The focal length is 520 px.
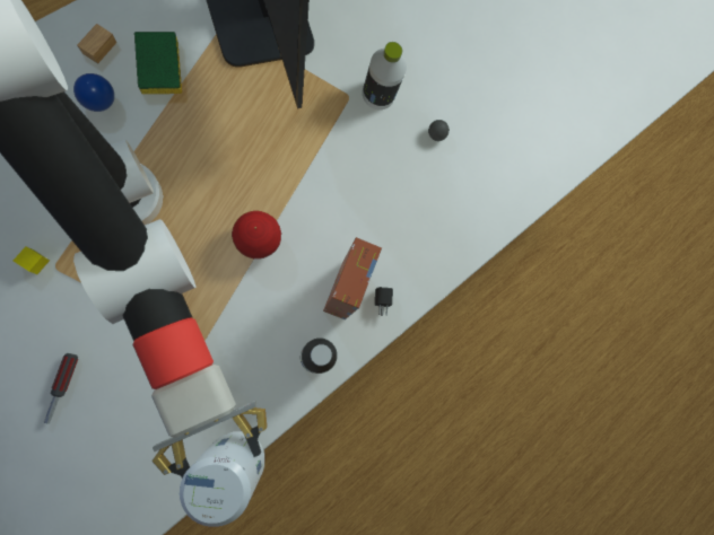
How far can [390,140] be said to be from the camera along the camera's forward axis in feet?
3.232

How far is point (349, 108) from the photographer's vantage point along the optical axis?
98.6 centimetres

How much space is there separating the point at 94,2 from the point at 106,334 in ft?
1.914

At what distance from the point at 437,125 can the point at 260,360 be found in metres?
0.528

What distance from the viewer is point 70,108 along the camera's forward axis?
54.9 centimetres

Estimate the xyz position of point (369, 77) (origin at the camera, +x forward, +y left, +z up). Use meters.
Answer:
(0.919, -0.024, 0.331)

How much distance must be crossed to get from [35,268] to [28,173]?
43.5cm

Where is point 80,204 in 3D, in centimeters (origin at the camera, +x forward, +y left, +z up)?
(49.7, 25.3, 5.7)

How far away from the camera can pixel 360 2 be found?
103.2cm

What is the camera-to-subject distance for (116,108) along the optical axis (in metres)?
0.926

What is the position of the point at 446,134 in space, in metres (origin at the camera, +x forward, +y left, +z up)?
(0.971, -0.169, 0.247)

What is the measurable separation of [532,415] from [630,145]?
1.151m

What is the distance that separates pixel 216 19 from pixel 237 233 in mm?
415

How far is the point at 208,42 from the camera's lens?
38.30 inches

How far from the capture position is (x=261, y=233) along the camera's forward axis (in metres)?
0.841

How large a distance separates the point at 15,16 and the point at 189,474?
41.7 cm

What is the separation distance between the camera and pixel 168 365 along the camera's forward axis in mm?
552

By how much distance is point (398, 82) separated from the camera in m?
0.912
